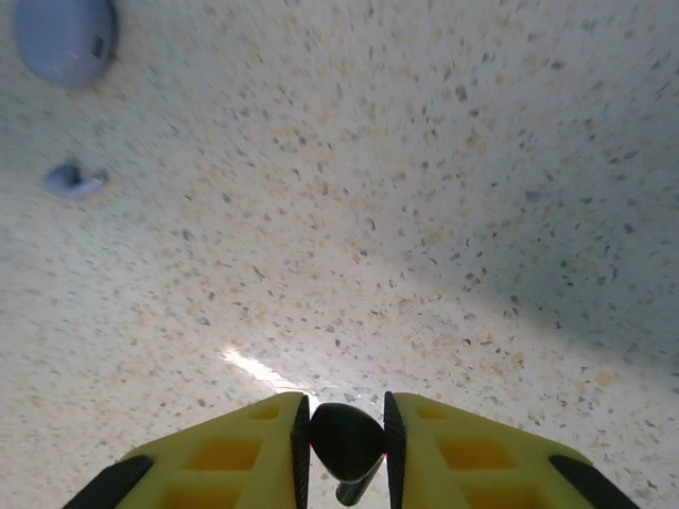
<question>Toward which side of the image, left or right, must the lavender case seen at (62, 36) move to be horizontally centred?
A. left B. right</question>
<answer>B</answer>
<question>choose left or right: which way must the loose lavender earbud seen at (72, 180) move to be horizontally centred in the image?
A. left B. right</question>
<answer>B</answer>
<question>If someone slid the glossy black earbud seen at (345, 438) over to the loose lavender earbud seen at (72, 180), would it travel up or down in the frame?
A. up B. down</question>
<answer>A</answer>
